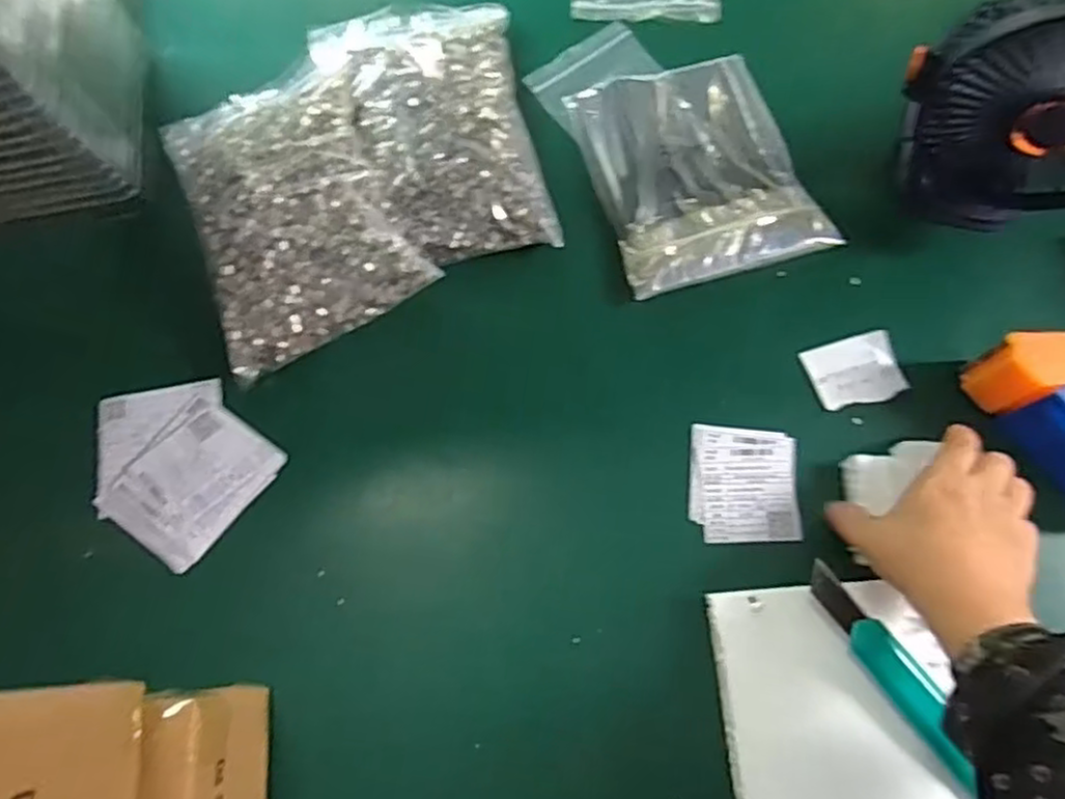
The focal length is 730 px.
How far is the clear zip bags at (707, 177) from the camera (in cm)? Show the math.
Opposite edges: (666, 70), (740, 274)
Real size ≈ 16.1 cm
Size in pixels = √((740 - 666)² + (274 - 70)²) = 217 px
Depth = focal length · real size / size in pixels = 730 · 16.1 / 217 = 54.2 cm
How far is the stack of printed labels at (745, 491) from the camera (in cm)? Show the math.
Opposite edges: (742, 428), (742, 544)
Real size ≈ 7.4 cm
Size in pixels = 544 - 428 = 116 px
Depth = focal length · real size / size in pixels = 730 · 7.4 / 116 = 46.6 cm
